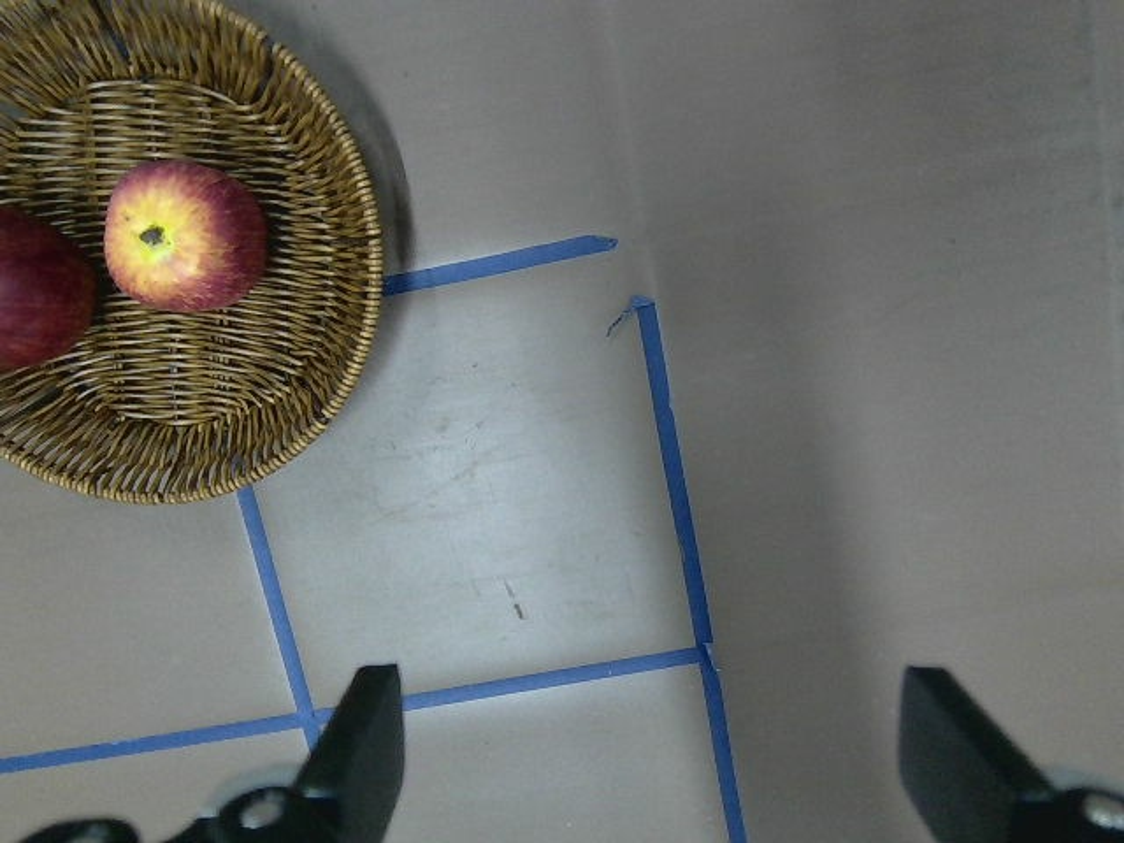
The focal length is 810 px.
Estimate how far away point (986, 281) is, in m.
0.415
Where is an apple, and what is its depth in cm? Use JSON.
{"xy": [185, 223], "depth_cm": 35.5}
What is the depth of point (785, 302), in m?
0.420
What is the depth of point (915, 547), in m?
0.442
